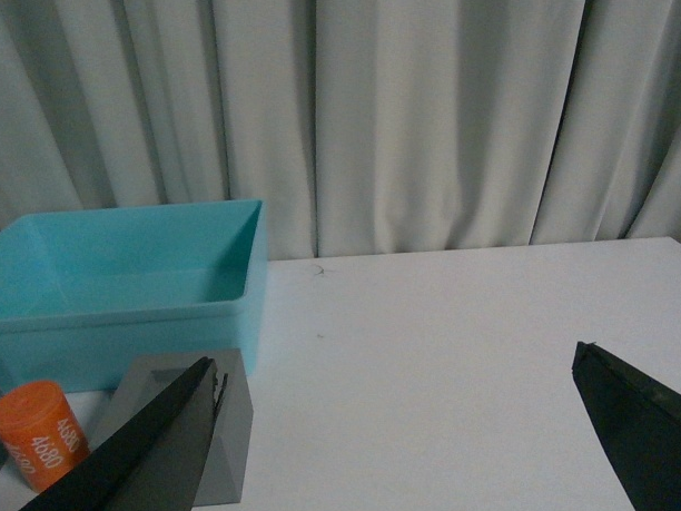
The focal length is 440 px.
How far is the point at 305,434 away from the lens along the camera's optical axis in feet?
1.287

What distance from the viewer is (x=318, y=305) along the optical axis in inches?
21.92

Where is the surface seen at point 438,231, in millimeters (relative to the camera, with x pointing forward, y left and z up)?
(650, -144, 36)

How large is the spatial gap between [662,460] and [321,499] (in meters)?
0.315

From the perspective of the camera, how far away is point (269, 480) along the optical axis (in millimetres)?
356

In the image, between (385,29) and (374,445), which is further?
(385,29)

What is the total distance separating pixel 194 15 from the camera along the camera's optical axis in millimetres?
478

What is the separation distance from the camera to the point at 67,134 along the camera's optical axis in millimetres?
554

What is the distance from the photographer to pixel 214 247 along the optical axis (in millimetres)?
614

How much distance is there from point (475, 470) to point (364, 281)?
0.959ft

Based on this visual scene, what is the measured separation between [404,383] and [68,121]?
1.665 feet

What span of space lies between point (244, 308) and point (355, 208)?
258mm

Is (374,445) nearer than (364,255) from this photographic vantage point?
Yes

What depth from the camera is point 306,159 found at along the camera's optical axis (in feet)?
1.893

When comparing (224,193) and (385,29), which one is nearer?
(385,29)

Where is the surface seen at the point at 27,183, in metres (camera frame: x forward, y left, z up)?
(0.569, 0.404, 0.093)

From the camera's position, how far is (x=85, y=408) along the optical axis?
42.5 centimetres

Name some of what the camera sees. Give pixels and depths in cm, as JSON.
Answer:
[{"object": "cylinder", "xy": [35, 434], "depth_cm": 31.7}, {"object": "rectangular-recess cube", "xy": [236, 434], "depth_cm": 34.3}]
